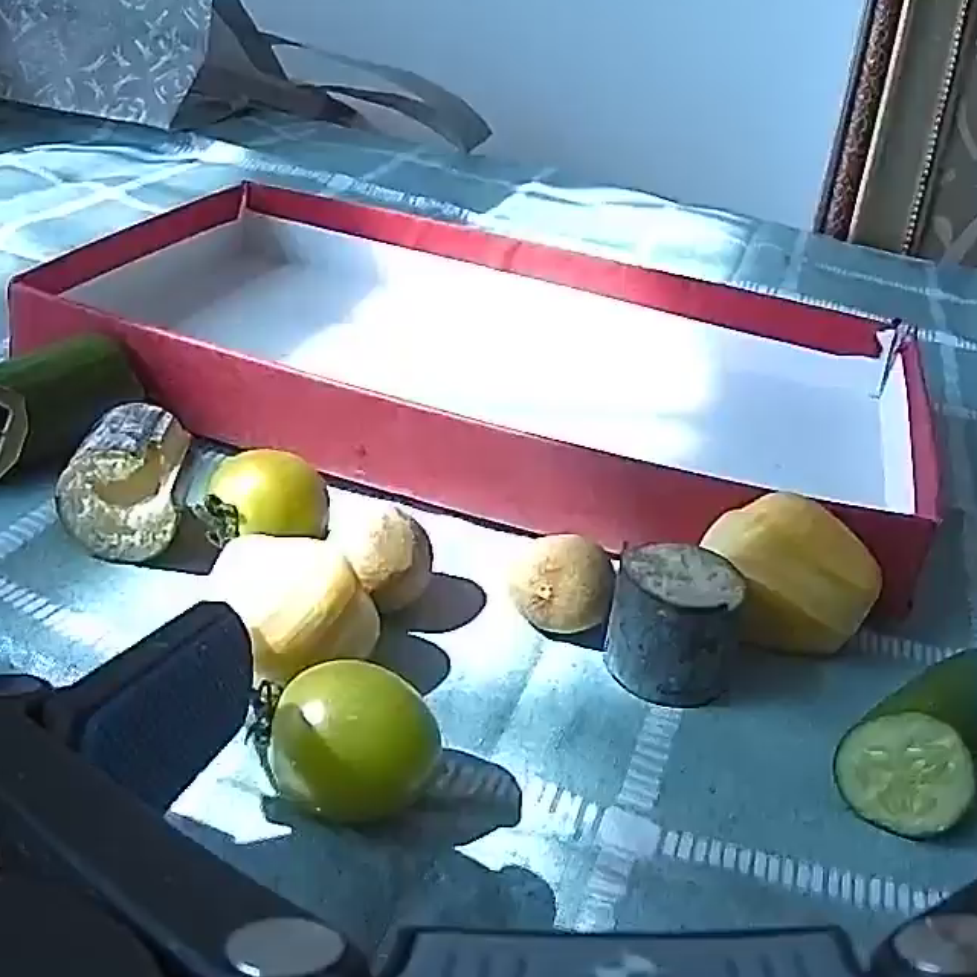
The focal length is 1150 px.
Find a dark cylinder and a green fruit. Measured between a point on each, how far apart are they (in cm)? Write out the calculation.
Dark cylinder: pixel (678, 600), depth ≈ 27.7 cm
Green fruit: pixel (356, 745), depth ≈ 21.1 cm
Difference in the image plane ≈ 6.8 cm
Depth difference = 27.7 − 21.1 = 6.6 cm
Distance = √(difference in the image plane² + depth difference²) = √(6.8² + 6.6²) = 9.5 cm
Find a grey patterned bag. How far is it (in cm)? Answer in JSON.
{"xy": [84, 22], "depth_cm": 68.4}
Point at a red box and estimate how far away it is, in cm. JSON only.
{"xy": [475, 373], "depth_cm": 44.5}
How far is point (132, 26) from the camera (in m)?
0.684
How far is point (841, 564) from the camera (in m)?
0.302
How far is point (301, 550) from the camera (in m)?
0.266
